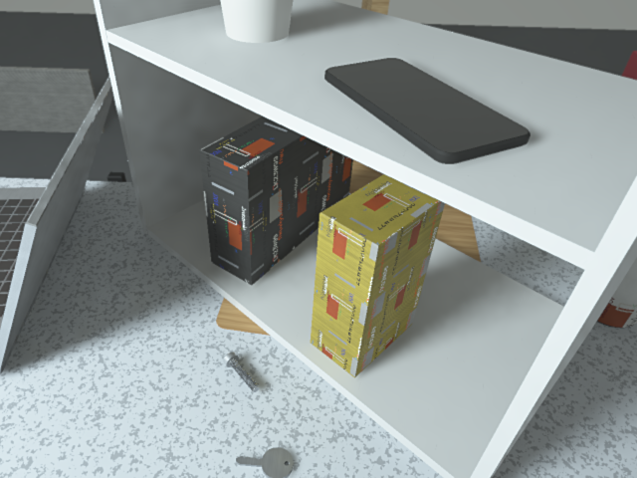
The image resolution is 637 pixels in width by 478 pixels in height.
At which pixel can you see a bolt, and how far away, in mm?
(234, 362), 490 mm

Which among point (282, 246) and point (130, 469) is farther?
point (282, 246)

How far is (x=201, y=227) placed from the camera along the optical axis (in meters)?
0.651

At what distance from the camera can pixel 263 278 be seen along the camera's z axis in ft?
1.915

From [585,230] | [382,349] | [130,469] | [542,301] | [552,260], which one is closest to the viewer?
[585,230]

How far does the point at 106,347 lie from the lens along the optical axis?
507mm

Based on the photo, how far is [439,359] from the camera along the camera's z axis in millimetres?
509

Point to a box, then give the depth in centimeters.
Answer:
(267,194), 52.1 centimeters

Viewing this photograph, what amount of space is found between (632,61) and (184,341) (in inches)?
95.74

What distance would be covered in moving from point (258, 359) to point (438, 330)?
0.644 ft

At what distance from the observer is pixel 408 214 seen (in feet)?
1.348

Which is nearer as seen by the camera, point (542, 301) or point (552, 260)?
point (542, 301)

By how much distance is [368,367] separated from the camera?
49.5 cm

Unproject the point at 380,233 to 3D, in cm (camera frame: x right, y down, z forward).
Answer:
(4.8, -0.4, 38.9)

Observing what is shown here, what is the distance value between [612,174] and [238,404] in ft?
1.177

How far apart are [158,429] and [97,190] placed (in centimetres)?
42.3

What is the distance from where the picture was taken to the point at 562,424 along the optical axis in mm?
477

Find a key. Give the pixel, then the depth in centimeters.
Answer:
(271, 462), 42.2 centimeters

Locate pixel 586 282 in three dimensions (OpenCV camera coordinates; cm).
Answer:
(13.6, 2.2, 25.9)

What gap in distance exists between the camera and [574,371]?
1.723 ft
